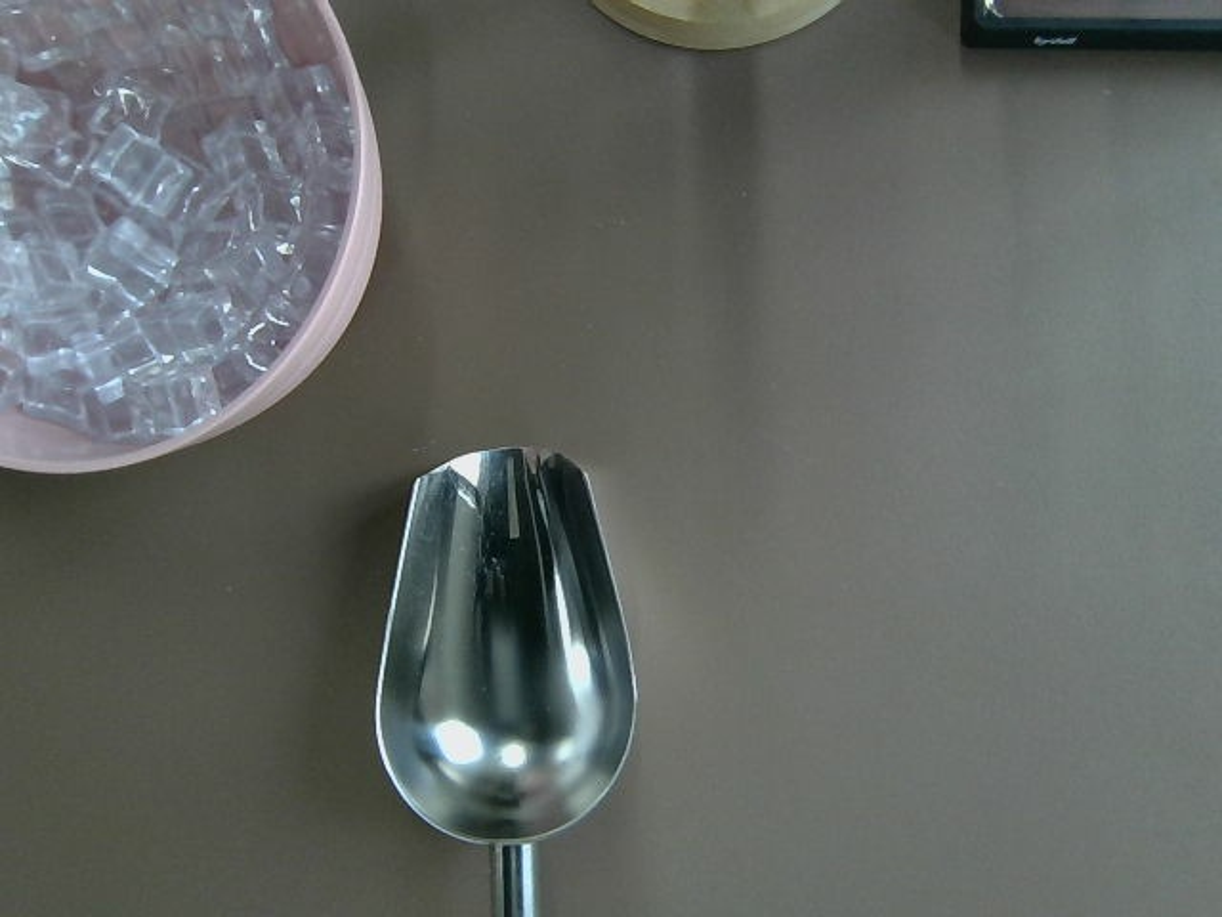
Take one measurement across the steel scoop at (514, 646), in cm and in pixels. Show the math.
Actual span: about 14.7 cm
Edge pixels: (486, 842), (542, 451)
Apparent span = sqrt((542 - 486)^2 + (842 - 451)^2) = 395 px
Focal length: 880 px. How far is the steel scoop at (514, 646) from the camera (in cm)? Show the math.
Distance = focal length * actual span / apparent span = 880 * 14.7 / 395 = 32.7 cm
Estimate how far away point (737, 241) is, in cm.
35.8
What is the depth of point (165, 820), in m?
0.372
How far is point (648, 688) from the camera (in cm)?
35.6
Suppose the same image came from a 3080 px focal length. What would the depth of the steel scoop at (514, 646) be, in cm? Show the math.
Distance = focal length * actual span / apparent span = 3080 * 14.7 / 395 = 114.6 cm
